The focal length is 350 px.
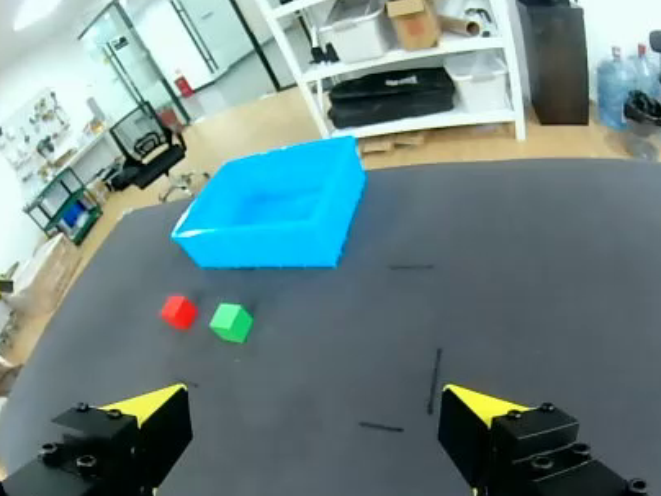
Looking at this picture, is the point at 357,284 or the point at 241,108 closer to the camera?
the point at 357,284

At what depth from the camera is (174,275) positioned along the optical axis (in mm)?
499

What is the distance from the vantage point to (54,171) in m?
2.984

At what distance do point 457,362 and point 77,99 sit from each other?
4.678 metres

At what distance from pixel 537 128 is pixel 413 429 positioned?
191.0 centimetres

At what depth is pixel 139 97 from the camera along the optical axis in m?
3.533

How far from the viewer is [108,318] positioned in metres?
0.490

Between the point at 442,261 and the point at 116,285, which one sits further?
the point at 116,285

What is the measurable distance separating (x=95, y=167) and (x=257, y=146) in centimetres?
241.3

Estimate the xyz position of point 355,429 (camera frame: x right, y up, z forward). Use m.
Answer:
(0.021, -0.144, 0.249)

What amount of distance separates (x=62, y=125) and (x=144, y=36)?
1.427 metres

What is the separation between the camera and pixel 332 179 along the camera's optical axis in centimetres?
37.7

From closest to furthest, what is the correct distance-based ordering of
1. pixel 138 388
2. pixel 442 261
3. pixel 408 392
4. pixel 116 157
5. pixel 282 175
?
pixel 408 392, pixel 442 261, pixel 138 388, pixel 282 175, pixel 116 157

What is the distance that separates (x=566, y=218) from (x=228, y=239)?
384 mm

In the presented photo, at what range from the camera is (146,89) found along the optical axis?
3563mm

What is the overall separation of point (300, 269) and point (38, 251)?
3.550 meters

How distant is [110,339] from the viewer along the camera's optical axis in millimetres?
450

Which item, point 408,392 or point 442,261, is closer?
point 408,392

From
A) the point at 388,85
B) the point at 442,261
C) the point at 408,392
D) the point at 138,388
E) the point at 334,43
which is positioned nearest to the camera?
the point at 408,392

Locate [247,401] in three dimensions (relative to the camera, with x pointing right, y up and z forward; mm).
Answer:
(-79, -146, 301)

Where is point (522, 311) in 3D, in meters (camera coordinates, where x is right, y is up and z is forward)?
(0.167, -0.053, 0.264)

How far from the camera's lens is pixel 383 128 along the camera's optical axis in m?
1.843

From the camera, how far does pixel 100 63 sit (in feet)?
10.434
